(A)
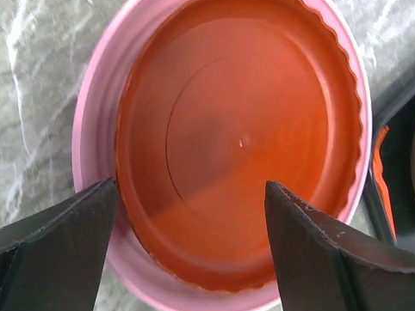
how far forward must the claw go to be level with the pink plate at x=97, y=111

2.4 centimeters

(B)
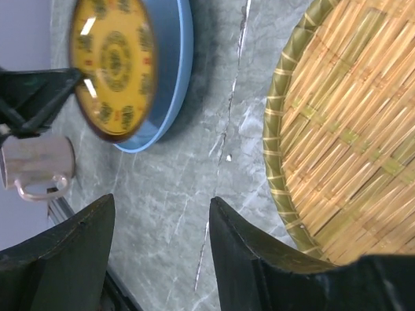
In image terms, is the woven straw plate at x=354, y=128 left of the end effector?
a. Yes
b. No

b

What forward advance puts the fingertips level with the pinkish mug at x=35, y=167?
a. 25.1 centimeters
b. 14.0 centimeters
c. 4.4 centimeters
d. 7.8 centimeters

a

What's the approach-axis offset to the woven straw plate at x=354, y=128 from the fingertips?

2.6 centimeters

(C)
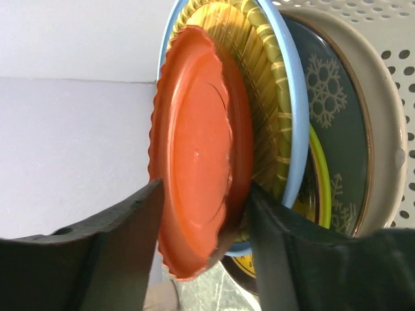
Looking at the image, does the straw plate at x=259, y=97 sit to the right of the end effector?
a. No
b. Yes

b

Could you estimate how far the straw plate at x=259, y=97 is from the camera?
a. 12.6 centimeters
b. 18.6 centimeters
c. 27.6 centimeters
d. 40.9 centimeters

a

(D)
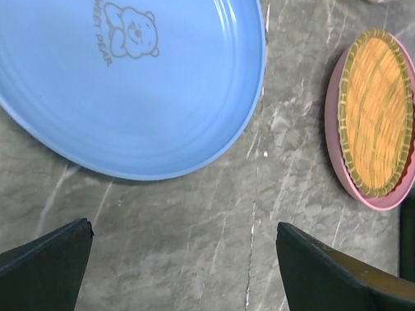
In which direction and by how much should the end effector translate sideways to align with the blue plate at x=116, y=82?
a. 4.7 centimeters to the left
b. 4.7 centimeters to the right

a

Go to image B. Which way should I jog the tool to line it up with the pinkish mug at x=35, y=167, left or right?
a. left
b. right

a

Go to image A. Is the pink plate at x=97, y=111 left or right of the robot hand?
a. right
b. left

b

